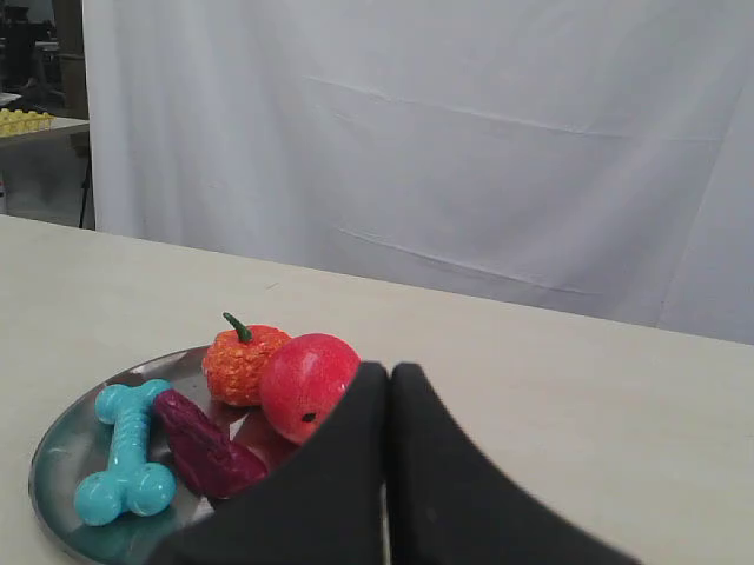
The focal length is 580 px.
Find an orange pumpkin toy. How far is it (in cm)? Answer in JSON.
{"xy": [233, 359], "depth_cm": 47.3}
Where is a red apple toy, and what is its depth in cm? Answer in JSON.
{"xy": [308, 376], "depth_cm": 41.5}
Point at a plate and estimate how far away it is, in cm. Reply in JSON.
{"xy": [74, 447], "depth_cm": 42.6}
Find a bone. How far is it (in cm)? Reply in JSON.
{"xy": [134, 485], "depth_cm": 37.3}
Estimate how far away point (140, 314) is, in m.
0.645
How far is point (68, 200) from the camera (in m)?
3.305
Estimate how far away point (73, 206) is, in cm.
324.1
